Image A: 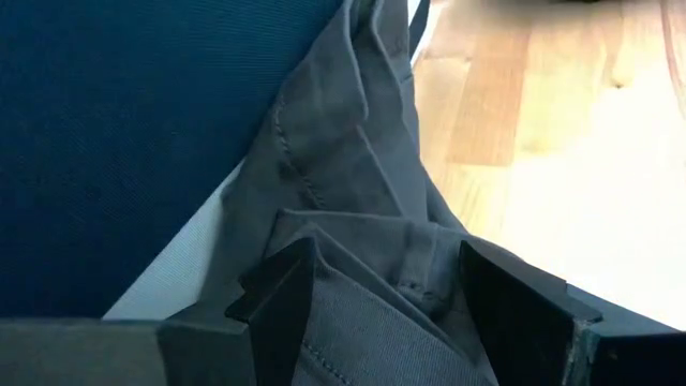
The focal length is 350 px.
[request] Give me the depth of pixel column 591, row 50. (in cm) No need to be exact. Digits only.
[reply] 31
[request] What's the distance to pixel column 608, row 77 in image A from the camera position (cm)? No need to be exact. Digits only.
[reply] 29
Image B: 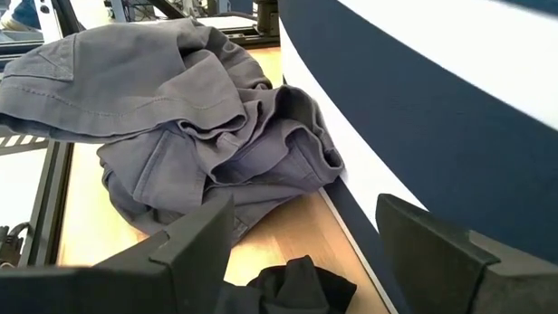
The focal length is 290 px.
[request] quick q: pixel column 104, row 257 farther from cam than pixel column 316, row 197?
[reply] No
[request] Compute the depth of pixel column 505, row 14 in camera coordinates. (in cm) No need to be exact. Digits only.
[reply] 10
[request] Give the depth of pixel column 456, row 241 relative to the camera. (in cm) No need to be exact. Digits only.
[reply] 7
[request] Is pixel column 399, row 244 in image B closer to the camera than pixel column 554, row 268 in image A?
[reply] Yes
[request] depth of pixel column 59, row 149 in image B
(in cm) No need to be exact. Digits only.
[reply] 37
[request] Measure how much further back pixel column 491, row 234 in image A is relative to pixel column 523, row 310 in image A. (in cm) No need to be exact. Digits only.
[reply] 16
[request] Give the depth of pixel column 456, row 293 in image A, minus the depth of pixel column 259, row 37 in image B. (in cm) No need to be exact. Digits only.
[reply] -48
